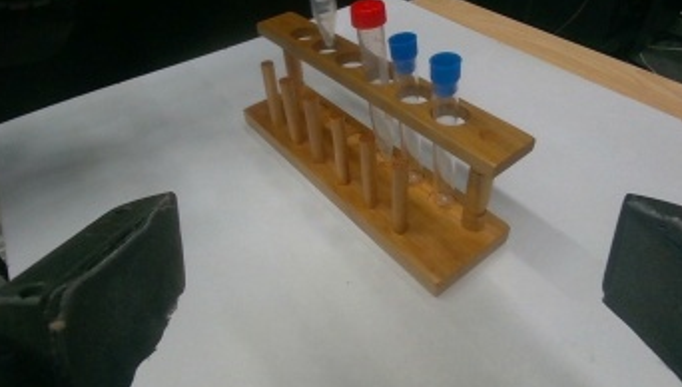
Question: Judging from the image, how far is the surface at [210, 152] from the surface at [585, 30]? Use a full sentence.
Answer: The actual distance between the surface at [210, 152] and the surface at [585, 30] is close to 59.1 inches.

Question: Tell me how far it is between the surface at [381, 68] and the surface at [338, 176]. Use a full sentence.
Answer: The Euclidean distance from the surface at [381, 68] to the surface at [338, 176] measures 3.3 inches.

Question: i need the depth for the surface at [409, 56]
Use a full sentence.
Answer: From where the picture was taken, the surface at [409, 56] is about 9.5 inches away.

